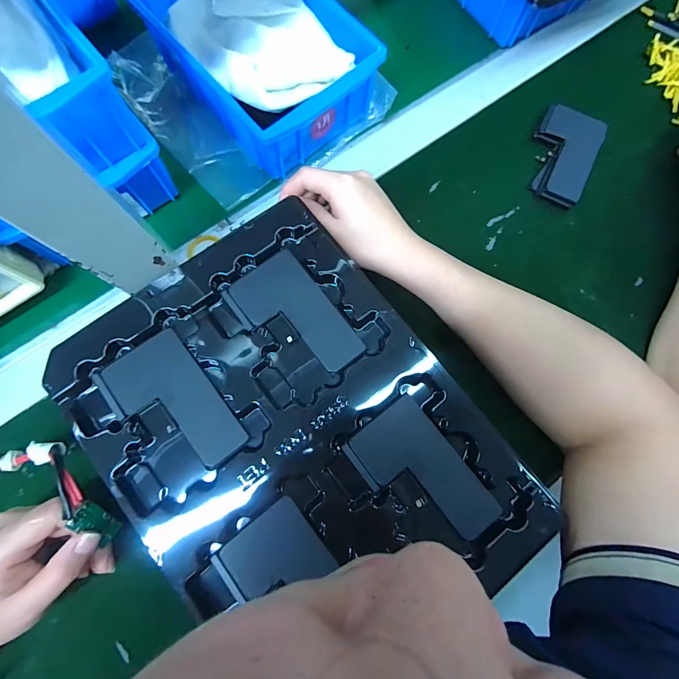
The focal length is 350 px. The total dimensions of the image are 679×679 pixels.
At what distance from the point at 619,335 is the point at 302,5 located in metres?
0.404

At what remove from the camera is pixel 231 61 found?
1.038 ft

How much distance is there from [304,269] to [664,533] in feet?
0.857

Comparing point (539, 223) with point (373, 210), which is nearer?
point (373, 210)

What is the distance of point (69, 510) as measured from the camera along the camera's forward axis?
0.217 metres

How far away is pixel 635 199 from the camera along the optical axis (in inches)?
13.51

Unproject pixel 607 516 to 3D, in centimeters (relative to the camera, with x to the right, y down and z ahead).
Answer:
(16.2, 10.7, 21.2)

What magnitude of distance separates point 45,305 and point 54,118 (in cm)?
16.9

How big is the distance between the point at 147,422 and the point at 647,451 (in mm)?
313

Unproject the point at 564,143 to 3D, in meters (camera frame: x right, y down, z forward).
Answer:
(0.214, -0.187, 0.335)

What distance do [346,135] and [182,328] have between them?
0.249 metres

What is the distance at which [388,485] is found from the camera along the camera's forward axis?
228mm

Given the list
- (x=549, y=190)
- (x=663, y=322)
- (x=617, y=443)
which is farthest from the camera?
(x=549, y=190)

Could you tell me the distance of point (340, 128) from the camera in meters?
0.338

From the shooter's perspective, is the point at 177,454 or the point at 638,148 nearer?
the point at 177,454

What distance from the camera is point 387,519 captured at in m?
0.224

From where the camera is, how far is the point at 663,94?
363mm

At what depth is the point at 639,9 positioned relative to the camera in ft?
1.263

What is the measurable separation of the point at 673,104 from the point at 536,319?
32.1 cm

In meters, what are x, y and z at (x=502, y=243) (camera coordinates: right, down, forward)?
(0.152, -0.089, 0.327)

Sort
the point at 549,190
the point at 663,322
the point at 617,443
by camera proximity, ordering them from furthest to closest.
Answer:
the point at 549,190 → the point at 663,322 → the point at 617,443

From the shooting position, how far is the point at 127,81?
0.342 metres

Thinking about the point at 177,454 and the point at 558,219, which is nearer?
the point at 177,454
